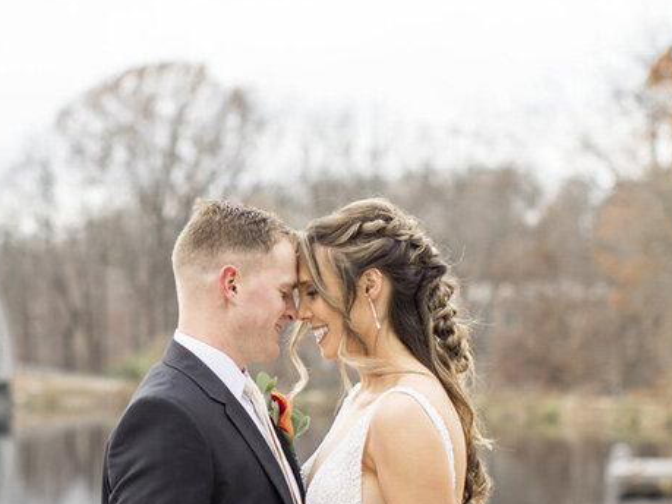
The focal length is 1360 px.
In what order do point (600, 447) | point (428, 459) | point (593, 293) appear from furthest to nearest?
point (593, 293)
point (600, 447)
point (428, 459)

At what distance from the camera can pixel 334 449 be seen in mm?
2634

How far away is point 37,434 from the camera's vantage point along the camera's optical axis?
36.4 metres

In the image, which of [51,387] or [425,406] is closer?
[425,406]

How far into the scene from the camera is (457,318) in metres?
2.77

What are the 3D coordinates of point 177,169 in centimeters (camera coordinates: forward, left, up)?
(4449, 519, 271)

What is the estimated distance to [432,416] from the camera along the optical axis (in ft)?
8.19

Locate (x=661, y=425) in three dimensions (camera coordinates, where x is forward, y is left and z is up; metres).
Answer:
(31.46, -7.36, -3.97)

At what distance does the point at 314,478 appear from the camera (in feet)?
8.74

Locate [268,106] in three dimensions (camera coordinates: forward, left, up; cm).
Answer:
(4512, 224, 477)

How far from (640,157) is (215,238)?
3579cm

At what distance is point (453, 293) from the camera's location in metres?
2.76

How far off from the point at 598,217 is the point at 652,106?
4.41 meters

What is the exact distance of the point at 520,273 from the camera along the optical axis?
42.9 metres

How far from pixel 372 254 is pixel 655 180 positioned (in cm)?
3103

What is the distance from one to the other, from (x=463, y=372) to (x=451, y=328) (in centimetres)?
10

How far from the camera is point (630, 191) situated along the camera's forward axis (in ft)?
114

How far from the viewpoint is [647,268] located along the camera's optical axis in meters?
31.2

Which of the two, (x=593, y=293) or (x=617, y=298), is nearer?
(x=617, y=298)

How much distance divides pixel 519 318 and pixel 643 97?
29.2 ft

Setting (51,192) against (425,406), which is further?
(51,192)

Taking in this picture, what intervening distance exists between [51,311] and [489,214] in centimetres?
1635

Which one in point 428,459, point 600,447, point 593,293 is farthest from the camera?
point 593,293
